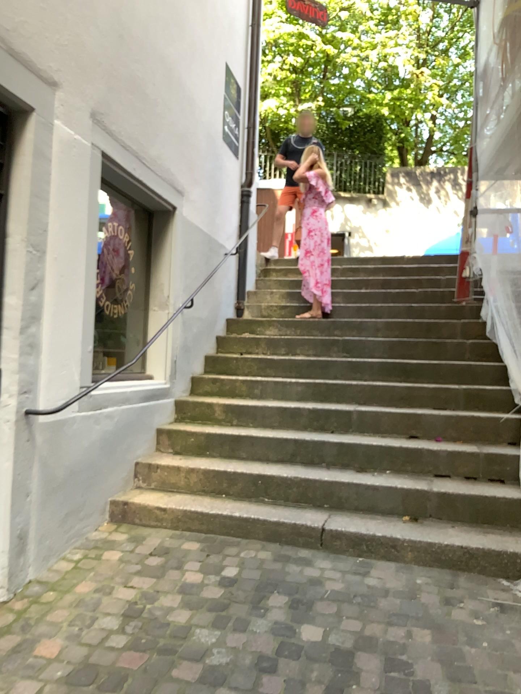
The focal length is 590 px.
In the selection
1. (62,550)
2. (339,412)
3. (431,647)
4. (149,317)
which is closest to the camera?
(431,647)

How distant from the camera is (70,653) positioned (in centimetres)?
215

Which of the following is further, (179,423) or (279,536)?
(179,423)

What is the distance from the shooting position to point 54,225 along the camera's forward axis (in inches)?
107

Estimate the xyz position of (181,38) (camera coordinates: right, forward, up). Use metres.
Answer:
(-0.58, 4.26, 2.23)

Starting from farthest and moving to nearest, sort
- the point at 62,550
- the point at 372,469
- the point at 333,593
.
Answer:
the point at 372,469
the point at 62,550
the point at 333,593

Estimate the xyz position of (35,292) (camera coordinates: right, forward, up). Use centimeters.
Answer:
(-101, 262, 23)

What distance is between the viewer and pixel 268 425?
157 inches

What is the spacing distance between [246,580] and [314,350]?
8.24 feet

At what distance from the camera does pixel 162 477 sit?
3598mm

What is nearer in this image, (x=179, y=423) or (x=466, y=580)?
(x=466, y=580)

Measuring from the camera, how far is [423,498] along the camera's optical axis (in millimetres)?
3287

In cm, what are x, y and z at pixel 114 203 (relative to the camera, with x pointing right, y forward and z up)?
(-98, 391, 95)

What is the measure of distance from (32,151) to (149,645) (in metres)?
2.11

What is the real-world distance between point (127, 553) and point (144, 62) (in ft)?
9.37

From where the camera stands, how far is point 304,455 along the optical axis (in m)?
3.71

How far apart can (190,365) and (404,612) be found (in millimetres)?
2741

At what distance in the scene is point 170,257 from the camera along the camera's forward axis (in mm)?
4402

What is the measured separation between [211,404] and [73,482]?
1476 millimetres

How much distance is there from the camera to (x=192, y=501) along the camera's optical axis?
11.0 ft

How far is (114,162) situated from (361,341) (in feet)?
8.31

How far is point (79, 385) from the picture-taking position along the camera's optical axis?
3.03 meters

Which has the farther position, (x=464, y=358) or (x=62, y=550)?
(x=464, y=358)
